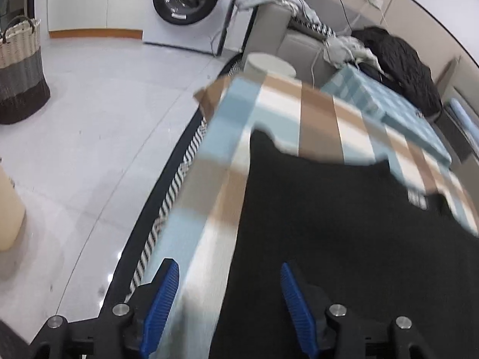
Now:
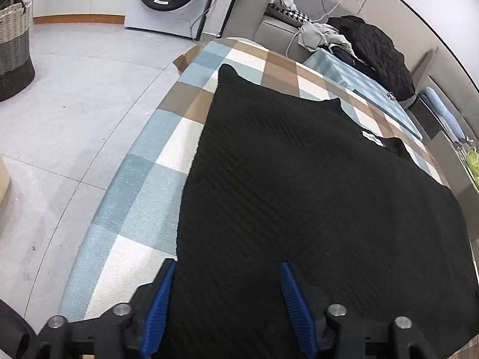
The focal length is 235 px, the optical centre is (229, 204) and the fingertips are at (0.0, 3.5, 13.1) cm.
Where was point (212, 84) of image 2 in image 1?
[243, 155]
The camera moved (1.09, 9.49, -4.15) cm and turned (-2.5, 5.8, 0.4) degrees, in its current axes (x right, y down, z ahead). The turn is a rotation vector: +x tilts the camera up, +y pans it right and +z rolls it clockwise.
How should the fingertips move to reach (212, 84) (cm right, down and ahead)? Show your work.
Match in image 1: (243, 155)
Lens distortion: too large to triangulate
Depth ≈ 27.8 cm
Right of the camera ≈ -2.2 cm
Down from the camera ≈ -15.7 cm
From the fingertips = (right, down, depth) - fingertips = (-2.2, -15.7, 27.8) - (0.0, 3.5, 13.1) = (-2.2, -19.2, 14.7) cm
Would the fingertips close on that exact spot? no
